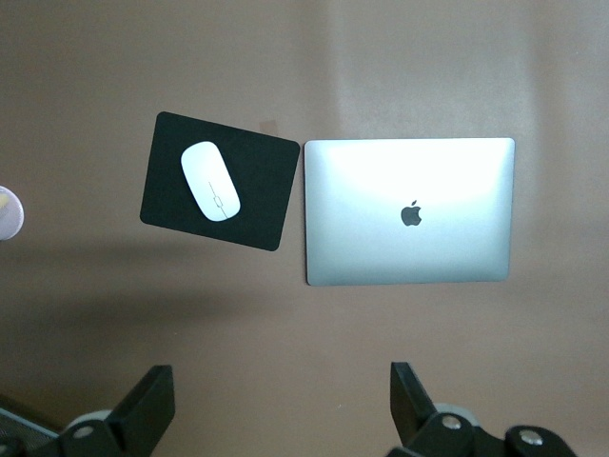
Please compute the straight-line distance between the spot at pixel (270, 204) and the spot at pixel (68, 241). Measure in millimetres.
303
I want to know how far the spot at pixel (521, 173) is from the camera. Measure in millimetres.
539
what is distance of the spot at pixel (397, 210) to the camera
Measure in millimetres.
537
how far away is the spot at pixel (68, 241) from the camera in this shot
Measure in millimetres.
537
